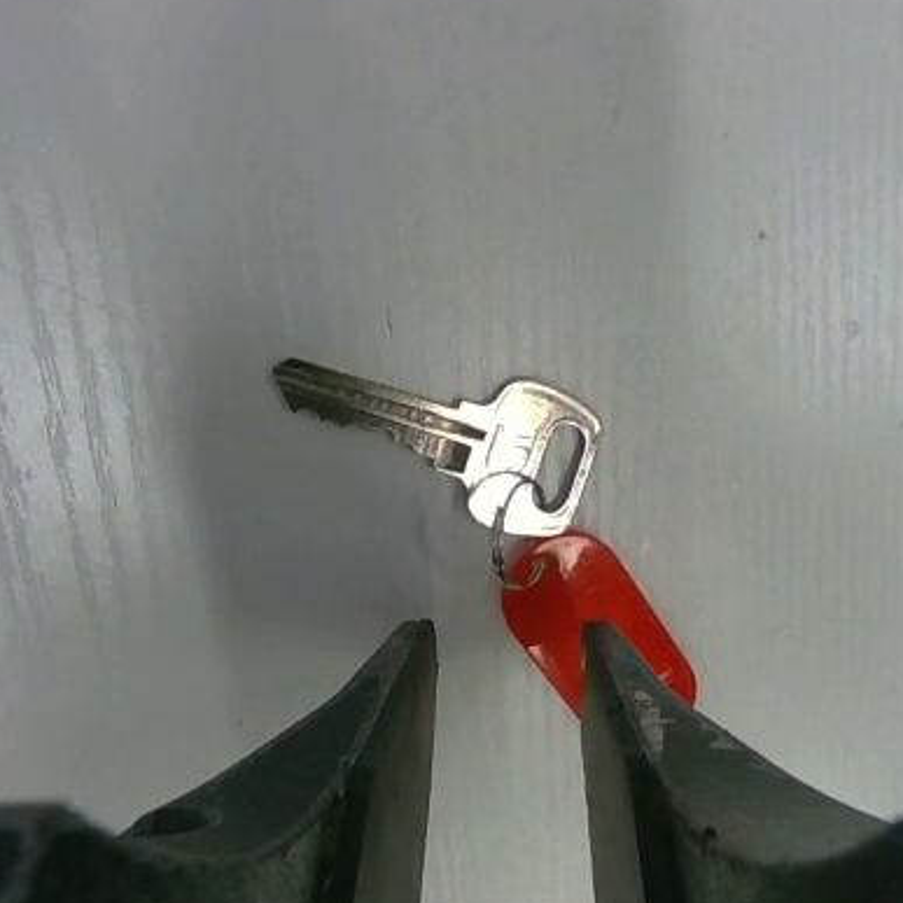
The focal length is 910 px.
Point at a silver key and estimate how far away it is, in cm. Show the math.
Pixel: (481, 444)
Opposite edges: (273, 374), (587, 479)
Size in pixels = √((587 − 273)² + (479 − 374)²) = 331 px
True size ≈ 5.3 cm
Depth = focal length × true size ÷ size in pixels = 910 × 5.3 ÷ 331 = 14.6 cm
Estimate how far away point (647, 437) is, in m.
0.15
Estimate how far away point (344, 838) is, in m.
0.07
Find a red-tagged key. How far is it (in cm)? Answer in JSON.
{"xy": [584, 584], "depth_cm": 15.4}
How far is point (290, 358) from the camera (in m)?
0.13
